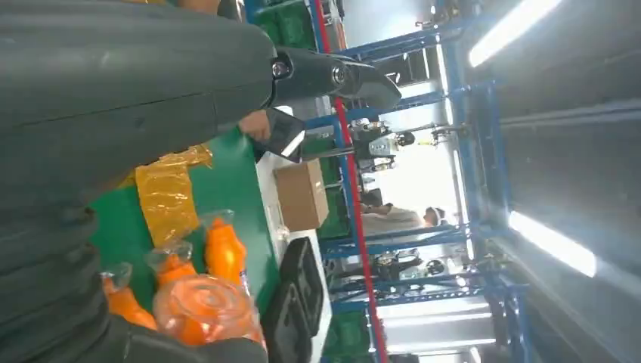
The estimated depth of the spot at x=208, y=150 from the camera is 65.2 cm.
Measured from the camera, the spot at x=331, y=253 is 248.0 cm away.
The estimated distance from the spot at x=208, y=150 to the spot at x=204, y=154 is 2.4 cm.
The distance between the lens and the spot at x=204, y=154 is 63.1 cm.
